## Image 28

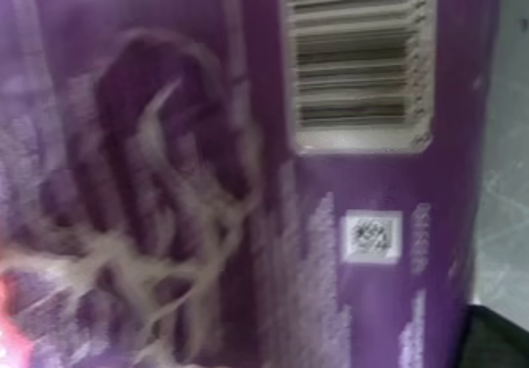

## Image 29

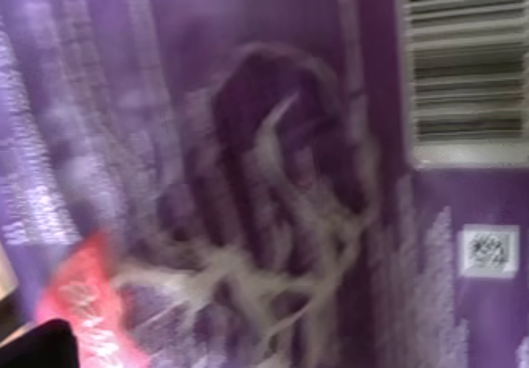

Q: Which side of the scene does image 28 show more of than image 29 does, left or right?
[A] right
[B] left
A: A
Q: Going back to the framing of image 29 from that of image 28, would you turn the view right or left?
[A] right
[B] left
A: B
